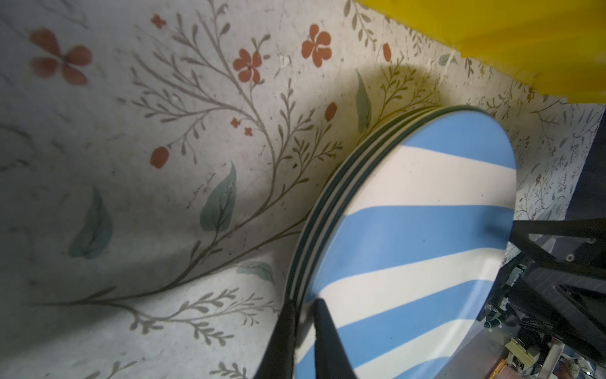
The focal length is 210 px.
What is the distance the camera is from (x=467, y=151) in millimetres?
127

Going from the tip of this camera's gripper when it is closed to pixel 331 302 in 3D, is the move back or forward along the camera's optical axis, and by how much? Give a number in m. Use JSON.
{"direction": "forward", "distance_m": 0.026}

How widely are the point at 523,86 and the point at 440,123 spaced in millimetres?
211

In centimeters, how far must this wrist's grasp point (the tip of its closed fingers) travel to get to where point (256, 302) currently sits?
4.3

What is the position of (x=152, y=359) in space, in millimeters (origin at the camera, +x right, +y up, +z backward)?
(-74, -78, -104)

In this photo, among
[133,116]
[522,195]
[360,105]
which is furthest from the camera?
[522,195]

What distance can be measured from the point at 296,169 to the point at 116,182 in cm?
7.5

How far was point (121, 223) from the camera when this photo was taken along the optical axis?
0.273ft

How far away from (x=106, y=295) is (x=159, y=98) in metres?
0.08

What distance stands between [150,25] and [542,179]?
1.639ft

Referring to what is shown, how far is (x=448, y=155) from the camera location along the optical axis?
0.400 ft

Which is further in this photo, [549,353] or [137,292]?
[549,353]

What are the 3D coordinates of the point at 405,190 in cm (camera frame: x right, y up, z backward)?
(5.8, -0.1, -12.1)

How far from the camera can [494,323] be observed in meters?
0.41

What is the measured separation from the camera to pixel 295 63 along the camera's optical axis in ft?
0.33

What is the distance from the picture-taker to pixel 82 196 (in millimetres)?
76

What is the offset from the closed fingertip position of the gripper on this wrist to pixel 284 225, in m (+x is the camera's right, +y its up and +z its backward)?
(-0.010, 0.032, -0.026)

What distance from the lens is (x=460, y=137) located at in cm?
11.8

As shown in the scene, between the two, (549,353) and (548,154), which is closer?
(548,154)

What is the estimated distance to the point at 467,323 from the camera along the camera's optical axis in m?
0.20

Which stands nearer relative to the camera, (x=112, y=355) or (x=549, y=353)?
(x=112, y=355)

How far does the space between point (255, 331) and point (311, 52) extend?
0.490 feet

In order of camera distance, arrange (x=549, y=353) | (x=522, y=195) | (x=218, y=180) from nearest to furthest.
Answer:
(x=218, y=180)
(x=522, y=195)
(x=549, y=353)

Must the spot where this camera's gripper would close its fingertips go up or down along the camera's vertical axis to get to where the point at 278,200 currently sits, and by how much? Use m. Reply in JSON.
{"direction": "up", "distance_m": 0.046}

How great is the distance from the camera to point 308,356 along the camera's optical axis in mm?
103

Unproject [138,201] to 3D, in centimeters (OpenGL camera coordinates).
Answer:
(-6.5, -0.4, -8.4)

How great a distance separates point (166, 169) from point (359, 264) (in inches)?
4.20
